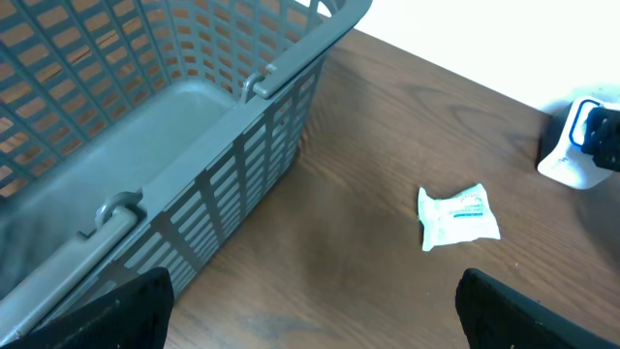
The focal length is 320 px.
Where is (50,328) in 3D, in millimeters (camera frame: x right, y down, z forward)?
(-50, 29, 60)

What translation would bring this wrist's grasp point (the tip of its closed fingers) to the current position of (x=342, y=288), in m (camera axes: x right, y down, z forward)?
(0.039, 0.111, 0.307)

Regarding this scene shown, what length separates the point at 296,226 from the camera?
435mm

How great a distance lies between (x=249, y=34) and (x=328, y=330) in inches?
14.97

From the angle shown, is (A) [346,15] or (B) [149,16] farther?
(B) [149,16]

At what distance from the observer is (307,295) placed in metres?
0.394

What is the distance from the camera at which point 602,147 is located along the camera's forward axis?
411 millimetres

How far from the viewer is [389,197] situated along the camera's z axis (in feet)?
1.549

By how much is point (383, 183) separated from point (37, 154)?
451 mm

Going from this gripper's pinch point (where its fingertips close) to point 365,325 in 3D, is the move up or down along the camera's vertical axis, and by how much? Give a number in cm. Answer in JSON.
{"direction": "down", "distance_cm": 15.0}

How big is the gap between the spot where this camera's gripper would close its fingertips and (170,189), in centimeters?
9.3

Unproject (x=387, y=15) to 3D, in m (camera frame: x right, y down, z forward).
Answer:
(0.144, -0.310, 0.606)

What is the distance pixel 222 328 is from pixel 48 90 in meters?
0.331

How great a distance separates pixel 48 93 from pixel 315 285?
38.0 centimetres

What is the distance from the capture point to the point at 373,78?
589 millimetres

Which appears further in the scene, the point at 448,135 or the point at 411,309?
the point at 448,135

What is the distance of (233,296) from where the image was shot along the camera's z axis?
38.4 centimetres

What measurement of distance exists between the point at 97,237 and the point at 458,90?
626mm

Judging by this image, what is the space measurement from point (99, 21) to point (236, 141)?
0.318 m

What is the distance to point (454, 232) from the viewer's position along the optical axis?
1.412 ft

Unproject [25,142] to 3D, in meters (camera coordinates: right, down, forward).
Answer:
(-0.324, -0.037, 0.352)

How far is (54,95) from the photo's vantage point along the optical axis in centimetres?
35.5

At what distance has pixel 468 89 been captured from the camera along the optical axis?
603mm

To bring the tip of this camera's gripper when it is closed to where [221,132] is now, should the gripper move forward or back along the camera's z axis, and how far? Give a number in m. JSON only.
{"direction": "forward", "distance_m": 0.077}

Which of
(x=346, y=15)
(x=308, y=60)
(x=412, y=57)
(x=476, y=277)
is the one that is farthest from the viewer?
(x=412, y=57)

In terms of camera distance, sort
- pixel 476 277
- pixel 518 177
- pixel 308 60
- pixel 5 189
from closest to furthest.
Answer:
1. pixel 476 277
2. pixel 308 60
3. pixel 5 189
4. pixel 518 177

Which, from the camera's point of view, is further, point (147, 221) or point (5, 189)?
point (5, 189)
